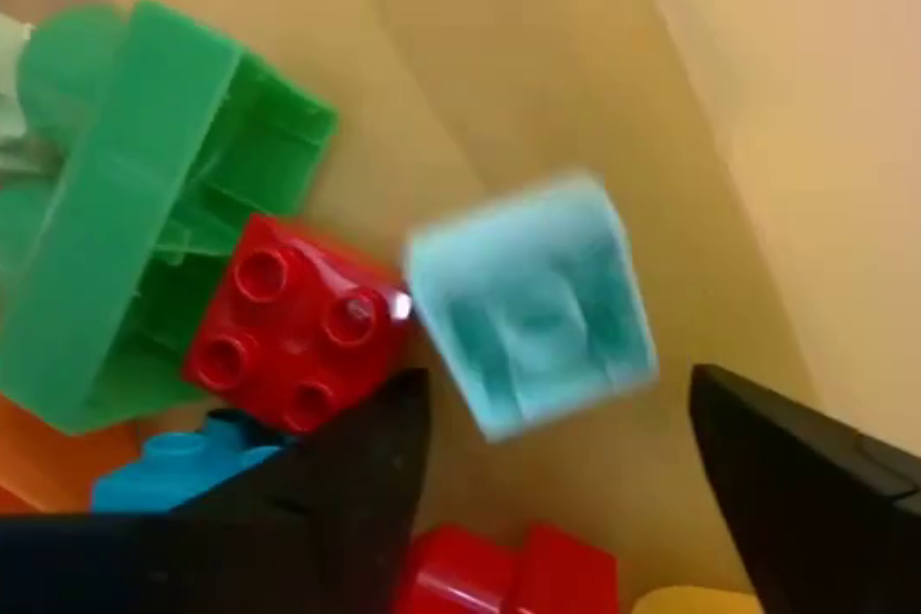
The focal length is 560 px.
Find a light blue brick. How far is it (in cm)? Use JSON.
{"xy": [532, 307], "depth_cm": 9.0}
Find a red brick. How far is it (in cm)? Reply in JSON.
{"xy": [293, 341], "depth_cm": 9.3}
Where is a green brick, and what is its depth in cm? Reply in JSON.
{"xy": [130, 221], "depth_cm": 8.2}
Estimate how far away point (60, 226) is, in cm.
8.2
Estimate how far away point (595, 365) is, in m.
0.09
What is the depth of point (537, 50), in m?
0.11
